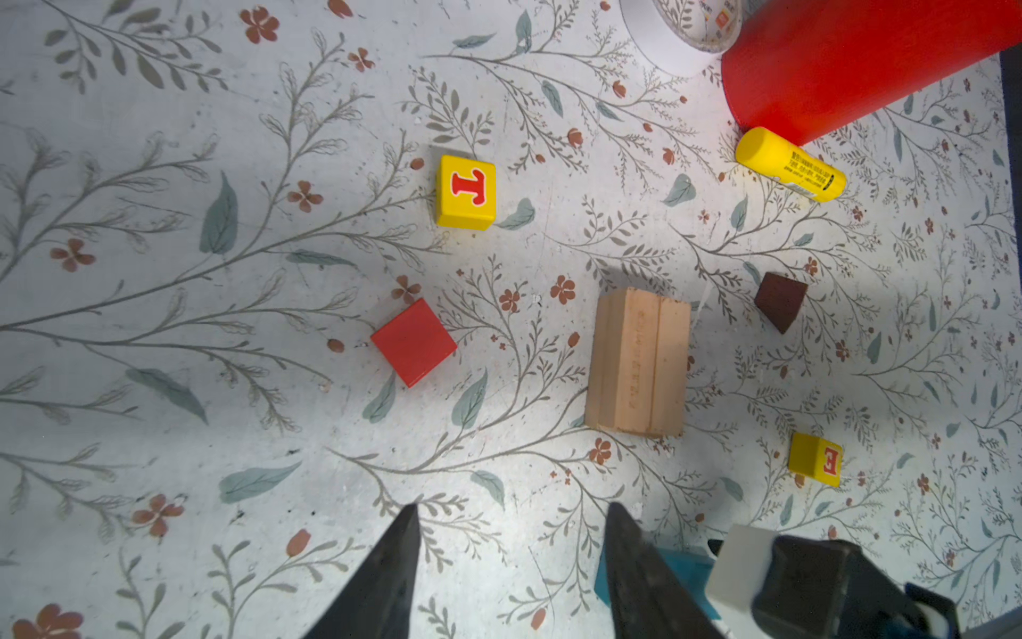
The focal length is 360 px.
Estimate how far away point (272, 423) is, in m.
0.16
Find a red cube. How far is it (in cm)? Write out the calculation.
Position in the image: (413, 340)
Edge pixels: (389, 362), (441, 323)
Size in the image = sqrt((441 - 389)^2 + (362 - 323)^2) = 65 px
True size ≈ 3.0 cm
Distance from the camera = focal length * true size / size in the image = 360 * 3.0 / 65 = 16.6 cm
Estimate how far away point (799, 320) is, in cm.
29.9
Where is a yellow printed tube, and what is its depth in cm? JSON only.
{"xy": [764, 152], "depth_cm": 26.6}
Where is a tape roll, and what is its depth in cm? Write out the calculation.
Position in the image: (693, 21)
Edge pixels: (632, 38), (736, 38)
Size in the image = 736 - 632 = 104 px
True size ≈ 7.7 cm
Distance from the camera = focal length * true size / size in the image = 360 * 7.7 / 104 = 26.7 cm
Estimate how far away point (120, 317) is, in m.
0.15
